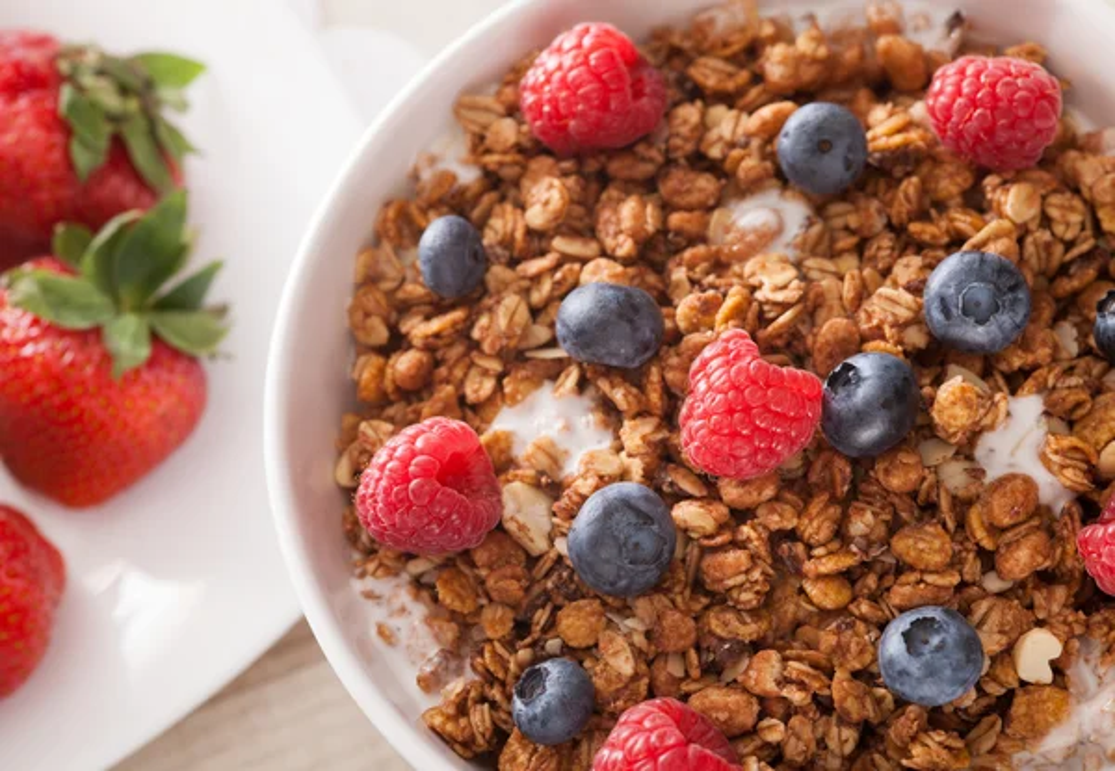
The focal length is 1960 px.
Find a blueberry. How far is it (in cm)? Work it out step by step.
Location: (621, 539)
Edges: (603, 593), (642, 485)
Size in the image = sqrt((642 - 603)^2 + (593 - 485)^2) = 115 px
Real size ≈ 1.6 cm
Distance from the camera = focal length * real size / size in the image = 1960 * 1.6 / 115 = 27.3 cm
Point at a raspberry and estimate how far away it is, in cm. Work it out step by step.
Location: (746, 409)
Edges: (682, 407), (820, 411)
Size in the image = sqrt((820 - 682)^2 + (411 - 407)^2) = 138 px
Real size ≈ 1.8 cm
Distance from the camera = focal length * real size / size in the image = 1960 * 1.8 / 138 = 25.6 cm
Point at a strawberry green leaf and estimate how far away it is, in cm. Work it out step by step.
Location: (151, 251)
Edges: (123, 307), (183, 190)
Size in the image = sqrt((183 - 123)^2 + (307 - 190)^2) = 131 px
Real size ≈ 2.3 cm
Distance from the camera = focal length * real size / size in the image = 1960 * 2.3 / 131 = 34.4 cm
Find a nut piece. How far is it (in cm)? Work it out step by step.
Location: (528, 517)
Edges: (517, 482), (539, 556)
Size in the image = sqrt((539 - 517)^2 + (556 - 482)^2) = 77 px
Real size ≈ 1.1 cm
Distance from the camera = focal length * real size / size in the image = 1960 * 1.1 / 77 = 28.0 cm
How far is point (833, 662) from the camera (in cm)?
26.9
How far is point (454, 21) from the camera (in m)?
0.370
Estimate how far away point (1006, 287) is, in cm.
26.9
